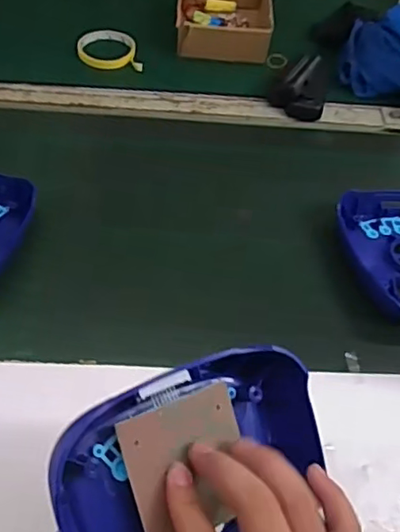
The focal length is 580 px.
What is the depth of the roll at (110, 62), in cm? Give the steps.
Edges: (76, 48), (136, 51)
Real size ≈ 9.3 cm
Apparent size = √((136 − 76)² + (51 − 48)²) = 60 px
Depth = focal length × real size / apparent size = 580 × 9.3 / 60 = 89.9 cm
